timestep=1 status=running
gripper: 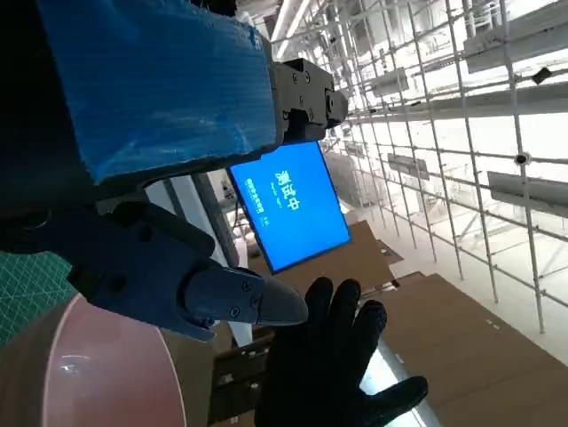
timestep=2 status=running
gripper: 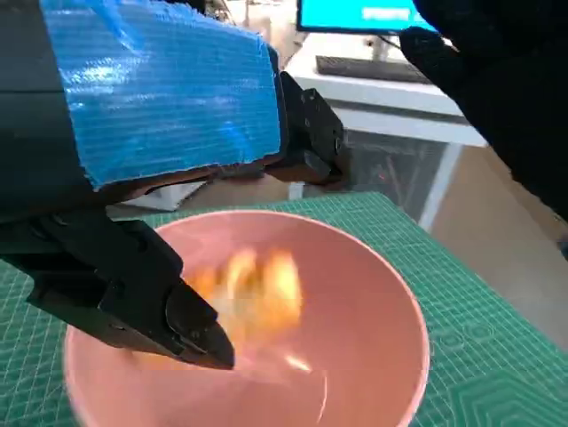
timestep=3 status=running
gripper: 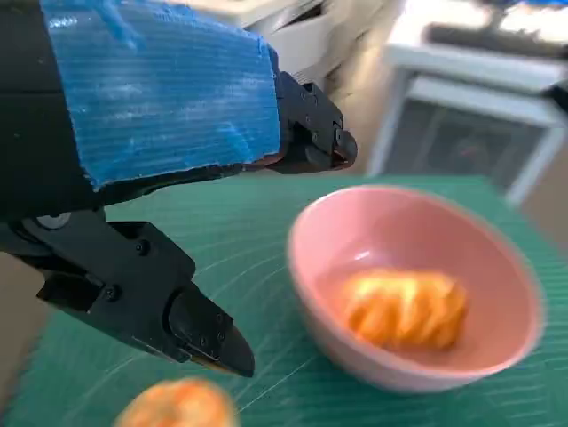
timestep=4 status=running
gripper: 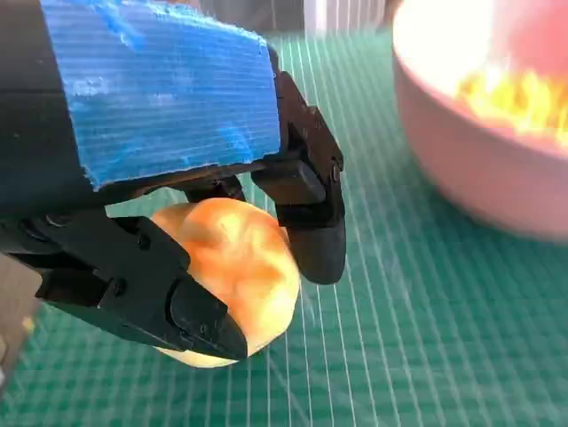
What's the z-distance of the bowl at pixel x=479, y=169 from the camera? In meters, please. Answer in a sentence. The camera sees the bowl at pixel x=479, y=169 at a depth of 0.15m.
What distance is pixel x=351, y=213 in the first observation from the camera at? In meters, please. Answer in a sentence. Measured from the camera, pixel x=351, y=213 in the first observation is 5.75m away.
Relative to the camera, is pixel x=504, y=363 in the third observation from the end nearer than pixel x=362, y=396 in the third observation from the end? no
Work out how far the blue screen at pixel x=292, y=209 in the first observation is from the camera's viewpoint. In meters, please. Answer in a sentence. The blue screen at pixel x=292, y=209 in the first observation has a depth from the camera of 1.28m.
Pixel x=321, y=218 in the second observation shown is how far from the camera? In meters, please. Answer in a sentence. From the lens, pixel x=321, y=218 in the second observation shown is about 0.45m away.
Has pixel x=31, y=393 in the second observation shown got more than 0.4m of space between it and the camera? no
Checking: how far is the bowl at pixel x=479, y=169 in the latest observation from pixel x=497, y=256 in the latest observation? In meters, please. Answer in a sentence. The straight-line distance between the bowl at pixel x=479, y=169 in the latest observation and pixel x=497, y=256 in the latest observation is 0.08m.
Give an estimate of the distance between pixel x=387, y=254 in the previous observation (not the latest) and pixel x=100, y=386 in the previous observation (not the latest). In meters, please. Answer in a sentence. The straight-line distance between pixel x=387, y=254 in the previous observation (not the latest) and pixel x=100, y=386 in the previous observation (not the latest) is 0.29m.
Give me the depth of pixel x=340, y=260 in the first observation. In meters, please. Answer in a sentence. The range from the camera to pixel x=340, y=260 in the first observation is 3.56m.
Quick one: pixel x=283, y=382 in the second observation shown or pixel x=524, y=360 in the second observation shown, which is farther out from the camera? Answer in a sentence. Ranking pixel x=524, y=360 in the second observation shown and pixel x=283, y=382 in the second observation shown by depth, the farther comes out as pixel x=524, y=360 in the second observation shown.
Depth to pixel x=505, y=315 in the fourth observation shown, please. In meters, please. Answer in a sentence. The z-distance from the camera to pixel x=505, y=315 in the fourth observation shown is 0.18m.
